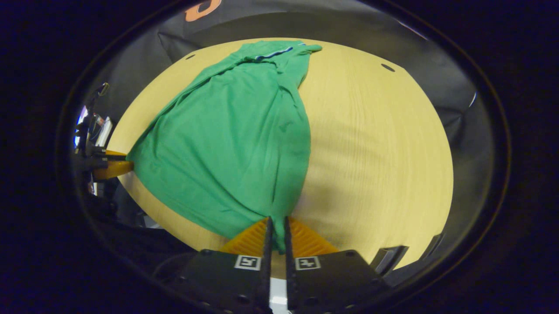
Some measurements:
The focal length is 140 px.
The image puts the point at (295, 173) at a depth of 18 cm.
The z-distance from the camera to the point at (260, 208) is 16 cm.
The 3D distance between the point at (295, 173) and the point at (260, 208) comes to 7 cm.
